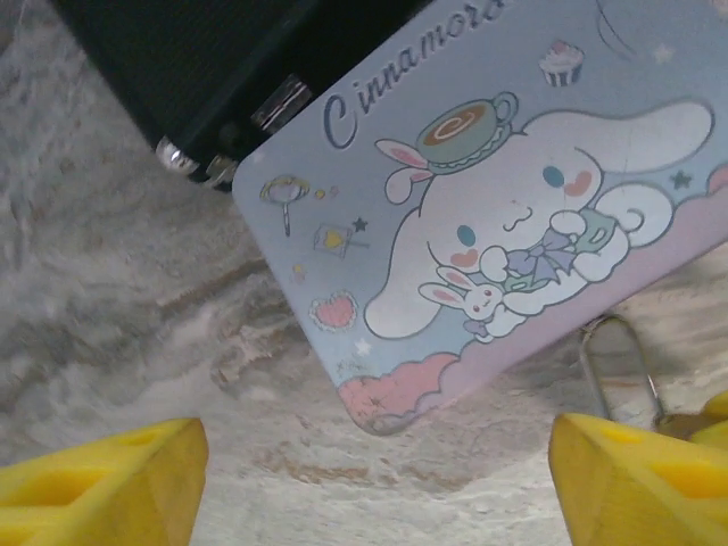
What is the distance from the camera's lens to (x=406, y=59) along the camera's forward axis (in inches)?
6.67

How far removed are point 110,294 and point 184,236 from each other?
2.96 inches

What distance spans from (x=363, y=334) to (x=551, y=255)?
0.234 feet

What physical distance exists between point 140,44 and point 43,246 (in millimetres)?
198

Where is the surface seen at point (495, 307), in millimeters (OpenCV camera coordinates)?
(43, 11, 151)

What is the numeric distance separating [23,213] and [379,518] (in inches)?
14.07

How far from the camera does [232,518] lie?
0.865ft

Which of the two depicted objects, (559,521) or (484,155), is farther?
(559,521)

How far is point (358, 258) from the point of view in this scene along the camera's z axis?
0.557 ft

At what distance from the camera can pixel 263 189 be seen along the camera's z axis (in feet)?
0.613

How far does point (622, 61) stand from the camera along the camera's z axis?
0.144 meters

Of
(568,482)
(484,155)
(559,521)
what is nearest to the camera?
(568,482)

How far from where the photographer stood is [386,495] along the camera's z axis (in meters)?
0.233

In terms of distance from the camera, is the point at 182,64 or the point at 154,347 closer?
the point at 182,64

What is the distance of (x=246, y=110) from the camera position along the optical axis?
22.1 cm

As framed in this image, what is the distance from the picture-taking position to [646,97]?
0.141 meters

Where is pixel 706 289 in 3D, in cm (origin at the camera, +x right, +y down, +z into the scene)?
(14.7, 0.7, 19.3)
